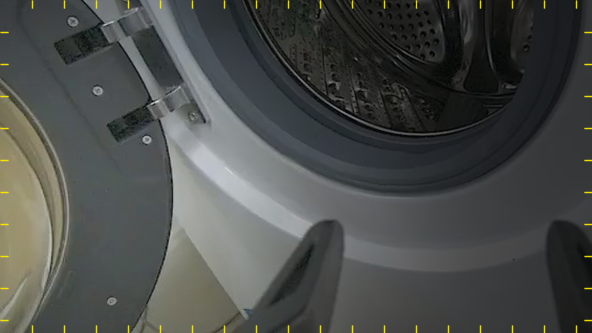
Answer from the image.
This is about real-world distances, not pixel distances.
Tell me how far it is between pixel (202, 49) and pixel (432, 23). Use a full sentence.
The distance from pixel (202, 49) to pixel (432, 23) is 15.3 inches.
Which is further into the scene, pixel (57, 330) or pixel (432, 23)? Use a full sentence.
Comparing pixel (57, 330) with pixel (432, 23), the object at greater depth is pixel (432, 23).
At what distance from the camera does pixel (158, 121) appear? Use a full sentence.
Relative to the camera, pixel (158, 121) sits at a depth of 20.9 inches.
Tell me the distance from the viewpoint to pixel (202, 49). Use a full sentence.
In camera coordinates, pixel (202, 49) has a depth of 19.6 inches.
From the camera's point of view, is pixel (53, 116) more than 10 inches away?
yes
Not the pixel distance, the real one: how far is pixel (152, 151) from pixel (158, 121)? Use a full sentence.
The Euclidean distance from pixel (152, 151) to pixel (158, 121) measures 1.1 inches.
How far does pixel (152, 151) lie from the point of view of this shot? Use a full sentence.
From where the picture was taken, pixel (152, 151) is about 20.7 inches away.
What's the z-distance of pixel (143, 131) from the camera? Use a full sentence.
Relative to the camera, pixel (143, 131) sits at a depth of 20.3 inches.
